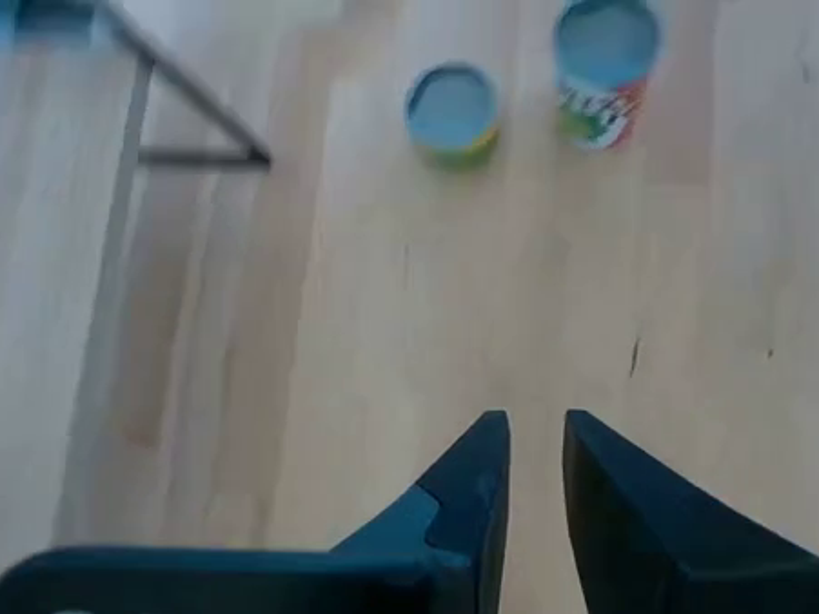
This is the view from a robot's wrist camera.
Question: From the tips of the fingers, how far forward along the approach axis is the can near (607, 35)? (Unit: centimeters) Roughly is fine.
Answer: 29 centimeters

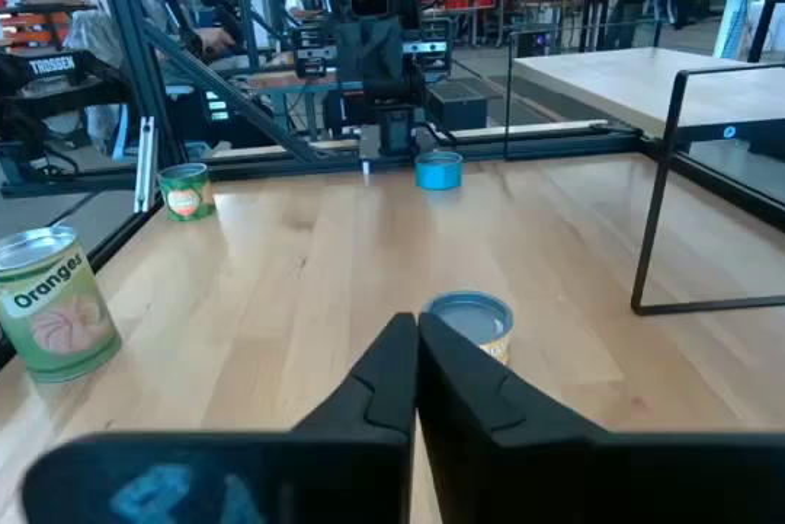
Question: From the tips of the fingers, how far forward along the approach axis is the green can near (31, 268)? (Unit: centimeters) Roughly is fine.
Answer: 20 centimeters

